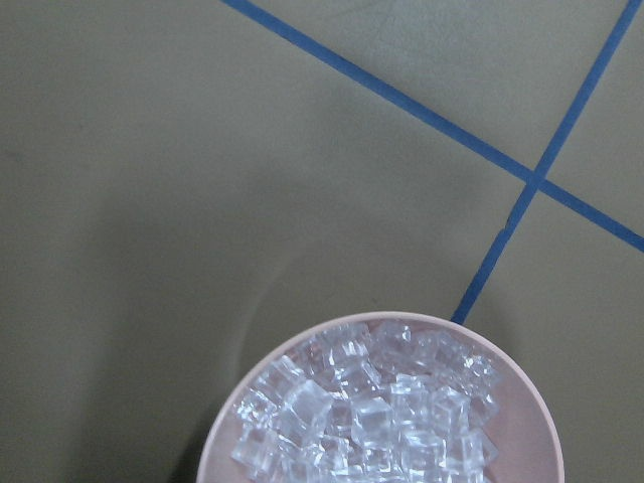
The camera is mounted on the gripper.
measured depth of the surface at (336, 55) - 33.8 centimetres.
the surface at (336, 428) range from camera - 29.2 centimetres.
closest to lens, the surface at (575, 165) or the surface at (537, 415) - The surface at (537, 415).
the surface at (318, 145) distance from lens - 33.8 centimetres.
